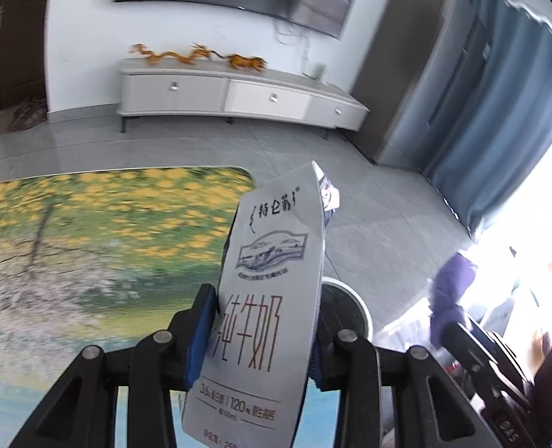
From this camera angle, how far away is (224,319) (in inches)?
3.94

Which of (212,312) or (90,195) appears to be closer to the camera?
(212,312)

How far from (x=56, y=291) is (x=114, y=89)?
1590 millimetres

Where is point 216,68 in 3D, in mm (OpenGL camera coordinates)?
(-334, 929, -1231)

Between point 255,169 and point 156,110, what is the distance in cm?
69.3

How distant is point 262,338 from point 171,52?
162.0 centimetres

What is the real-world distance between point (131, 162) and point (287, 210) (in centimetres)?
124.3

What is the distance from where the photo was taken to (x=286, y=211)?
0.357 ft

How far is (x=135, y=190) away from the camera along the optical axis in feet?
1.211

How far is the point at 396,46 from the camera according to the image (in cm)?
141.8

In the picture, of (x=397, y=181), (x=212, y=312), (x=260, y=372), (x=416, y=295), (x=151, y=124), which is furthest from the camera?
(x=397, y=181)

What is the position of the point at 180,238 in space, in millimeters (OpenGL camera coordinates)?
(-135, -21, -335)

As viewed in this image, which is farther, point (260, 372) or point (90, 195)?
point (90, 195)

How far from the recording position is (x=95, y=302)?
22.9 centimetres

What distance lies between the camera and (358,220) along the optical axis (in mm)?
1317

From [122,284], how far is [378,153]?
199.1 centimetres

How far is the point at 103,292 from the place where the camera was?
24.2 cm

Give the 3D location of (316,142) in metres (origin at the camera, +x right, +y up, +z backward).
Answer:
(0.326, 0.630, -1.846)

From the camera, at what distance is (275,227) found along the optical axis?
108mm

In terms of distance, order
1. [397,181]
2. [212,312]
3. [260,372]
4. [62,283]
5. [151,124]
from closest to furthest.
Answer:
[260,372] → [212,312] → [62,283] → [151,124] → [397,181]

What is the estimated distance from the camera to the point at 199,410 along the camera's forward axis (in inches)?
3.27

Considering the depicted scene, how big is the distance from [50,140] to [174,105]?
85.2cm

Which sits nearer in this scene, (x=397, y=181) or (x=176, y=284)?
(x=176, y=284)
